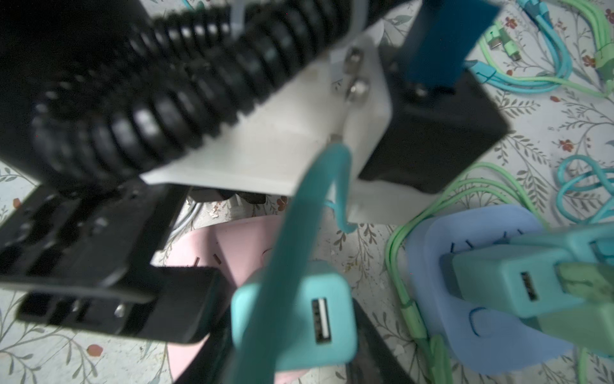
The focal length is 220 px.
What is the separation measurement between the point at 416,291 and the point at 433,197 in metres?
0.136

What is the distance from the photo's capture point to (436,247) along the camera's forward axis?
152 mm

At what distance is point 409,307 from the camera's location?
16.1 cm

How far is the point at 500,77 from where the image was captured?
21.1cm

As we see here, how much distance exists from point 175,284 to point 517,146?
0.295 meters

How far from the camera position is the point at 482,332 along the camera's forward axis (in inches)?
5.55

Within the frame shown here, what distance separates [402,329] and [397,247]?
0.193 feet

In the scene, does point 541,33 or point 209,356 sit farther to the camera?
point 541,33

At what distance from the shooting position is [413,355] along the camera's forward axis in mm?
164

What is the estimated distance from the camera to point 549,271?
106 millimetres

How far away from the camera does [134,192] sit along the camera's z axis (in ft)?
0.203

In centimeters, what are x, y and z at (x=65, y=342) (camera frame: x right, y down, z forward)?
(-16.8, 10.6, 15.6)

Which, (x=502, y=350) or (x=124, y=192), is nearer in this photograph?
(x=124, y=192)

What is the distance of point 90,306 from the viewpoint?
0.225 feet

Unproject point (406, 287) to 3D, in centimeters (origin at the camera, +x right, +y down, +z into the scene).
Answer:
(8.9, 7.6, 17.4)

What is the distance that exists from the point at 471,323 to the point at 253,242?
15.4cm

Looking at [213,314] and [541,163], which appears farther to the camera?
[541,163]

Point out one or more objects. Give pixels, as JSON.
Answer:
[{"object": "teal plug", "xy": [294, 316]}]
